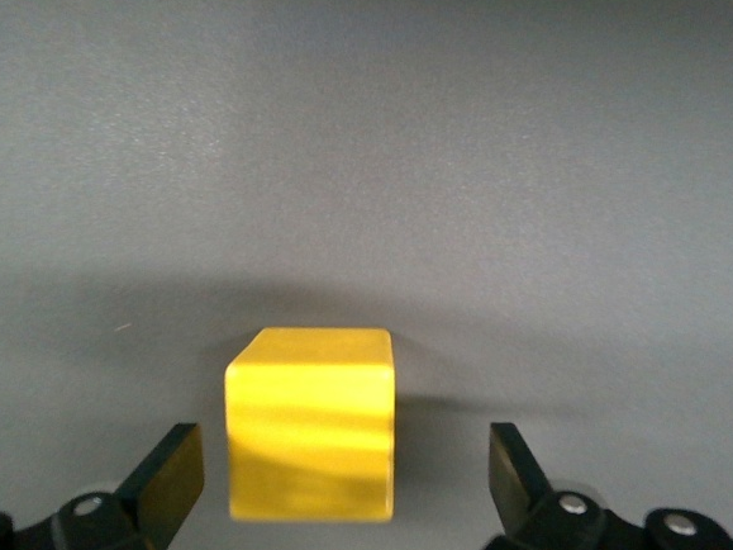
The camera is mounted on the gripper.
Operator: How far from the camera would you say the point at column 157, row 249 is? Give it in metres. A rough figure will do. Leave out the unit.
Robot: 0.19
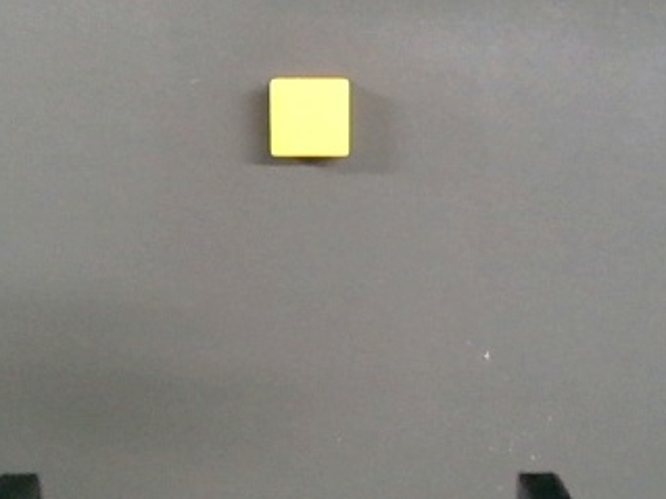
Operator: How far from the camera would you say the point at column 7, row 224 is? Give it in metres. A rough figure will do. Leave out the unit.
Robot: 0.58
